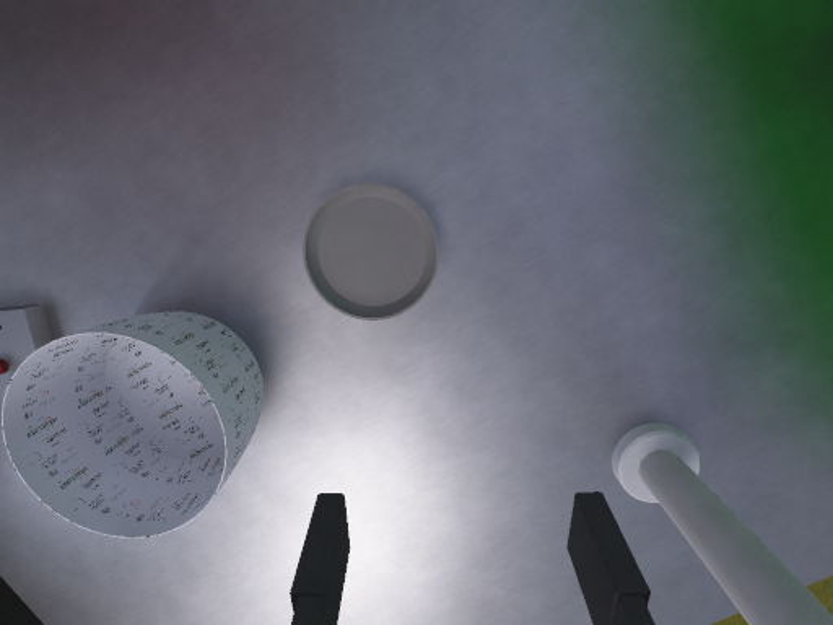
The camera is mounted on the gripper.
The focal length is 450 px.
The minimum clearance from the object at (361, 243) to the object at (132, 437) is 101 mm.
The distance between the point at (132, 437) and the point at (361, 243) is 346 mm.
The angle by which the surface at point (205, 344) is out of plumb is 3°.
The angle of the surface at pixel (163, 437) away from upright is 90°.
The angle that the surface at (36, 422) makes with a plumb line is 1°.
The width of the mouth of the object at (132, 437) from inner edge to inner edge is 193 mm.
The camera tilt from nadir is 13°.
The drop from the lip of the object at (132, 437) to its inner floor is 113 mm.
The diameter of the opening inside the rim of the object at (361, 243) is 131 mm.
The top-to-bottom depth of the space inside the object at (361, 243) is 13 mm.
